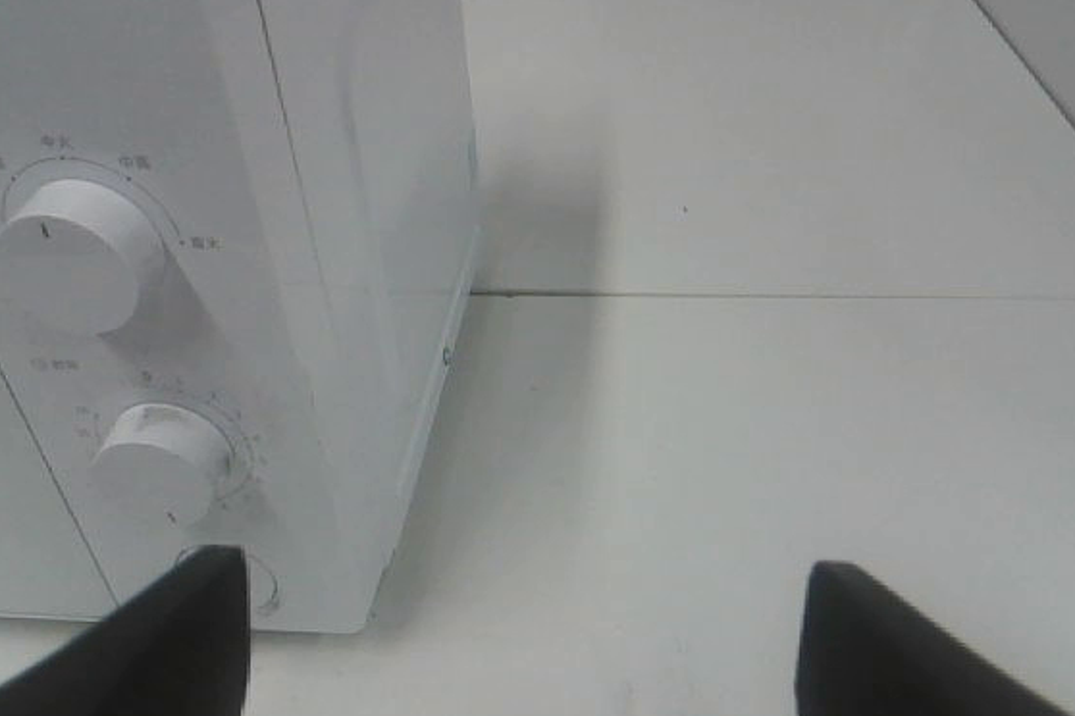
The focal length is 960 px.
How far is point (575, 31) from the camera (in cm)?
85.6
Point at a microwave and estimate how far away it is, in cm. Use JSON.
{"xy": [197, 156], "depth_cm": 24.2}
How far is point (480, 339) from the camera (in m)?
0.521
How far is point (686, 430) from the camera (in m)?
0.450
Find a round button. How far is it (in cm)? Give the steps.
Pixel: (81, 253)
Edge pixels: (36, 314), (123, 196)
Size in pixels = sqrt((123 - 36)^2 + (314 - 196)^2) = 147 px
Physical size ≈ 3.9 cm
Distance = focal length * physical size / size in pixels = 960 * 3.9 / 147 = 25.5 cm
